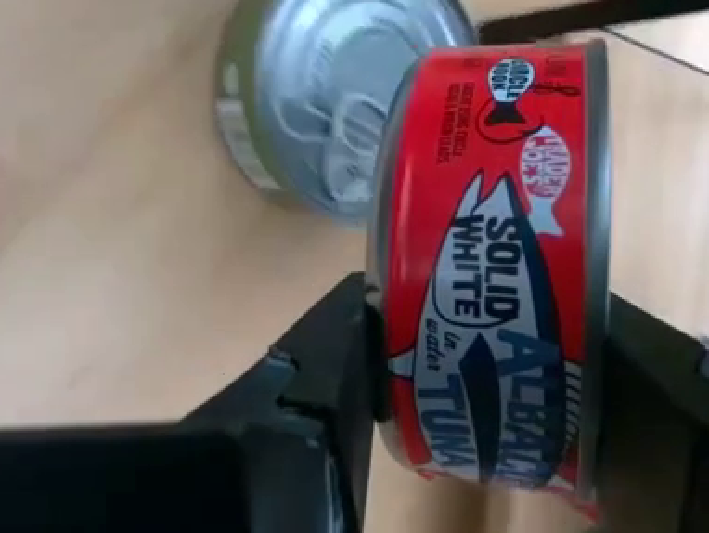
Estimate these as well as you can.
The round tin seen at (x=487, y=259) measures 3.4 centimetres across.
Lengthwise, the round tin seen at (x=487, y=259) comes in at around 7.0 centimetres.
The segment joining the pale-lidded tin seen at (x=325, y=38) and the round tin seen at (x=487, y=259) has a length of 10.6 centimetres.
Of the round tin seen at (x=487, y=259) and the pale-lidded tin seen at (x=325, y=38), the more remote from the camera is the pale-lidded tin.
